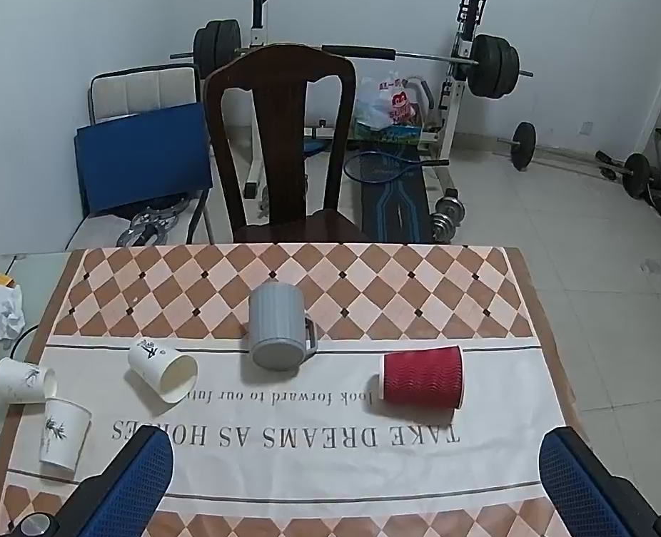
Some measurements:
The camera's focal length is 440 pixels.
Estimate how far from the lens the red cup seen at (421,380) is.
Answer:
546 mm
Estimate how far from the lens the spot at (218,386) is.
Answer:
602 mm
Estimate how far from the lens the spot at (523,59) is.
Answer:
2178 mm
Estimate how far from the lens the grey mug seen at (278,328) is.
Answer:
585 mm
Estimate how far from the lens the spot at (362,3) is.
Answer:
1979 mm
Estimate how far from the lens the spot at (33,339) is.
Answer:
639 mm
